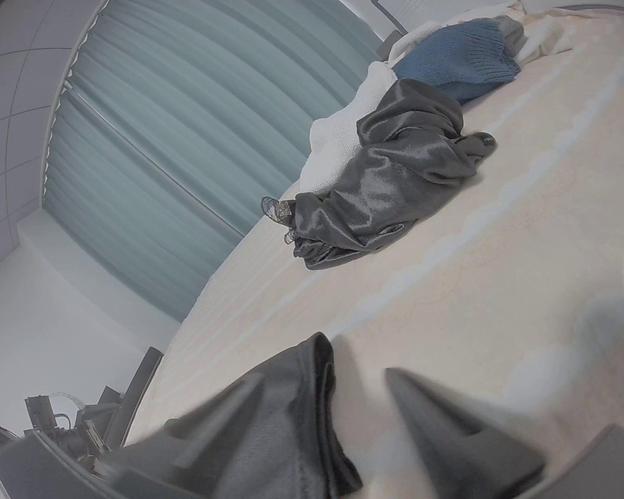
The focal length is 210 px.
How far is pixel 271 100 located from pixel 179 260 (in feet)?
5.161

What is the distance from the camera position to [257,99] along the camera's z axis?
117.9 centimetres

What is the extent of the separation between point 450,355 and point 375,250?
3.72 inches

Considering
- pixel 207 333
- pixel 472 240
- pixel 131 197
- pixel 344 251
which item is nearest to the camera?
pixel 472 240

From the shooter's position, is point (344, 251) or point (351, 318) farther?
point (344, 251)

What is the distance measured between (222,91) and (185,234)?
3.795 ft

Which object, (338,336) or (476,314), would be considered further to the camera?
(338,336)

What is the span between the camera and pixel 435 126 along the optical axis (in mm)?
116

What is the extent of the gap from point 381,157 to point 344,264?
0.088 m

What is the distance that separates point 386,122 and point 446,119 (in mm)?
45

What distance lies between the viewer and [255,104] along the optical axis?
119.7 centimetres

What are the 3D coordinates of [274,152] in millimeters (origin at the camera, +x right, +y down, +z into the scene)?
(-255, -664, 1359)

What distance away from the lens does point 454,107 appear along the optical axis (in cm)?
12.4

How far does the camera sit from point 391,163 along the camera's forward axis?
12.6 cm

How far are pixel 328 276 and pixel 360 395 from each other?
0.353ft

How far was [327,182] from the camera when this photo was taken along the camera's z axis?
0.671 feet

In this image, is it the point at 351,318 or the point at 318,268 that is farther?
the point at 318,268

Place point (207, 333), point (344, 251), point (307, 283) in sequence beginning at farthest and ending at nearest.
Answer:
1. point (207, 333)
2. point (307, 283)
3. point (344, 251)

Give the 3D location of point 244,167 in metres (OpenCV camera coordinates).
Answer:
(-0.480, -0.589, 1.405)

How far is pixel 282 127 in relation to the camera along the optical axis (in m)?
1.275

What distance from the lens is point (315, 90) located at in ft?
3.787

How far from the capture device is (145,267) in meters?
1.827

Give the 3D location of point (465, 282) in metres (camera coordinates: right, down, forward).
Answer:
(0.069, 0.014, 0.080)
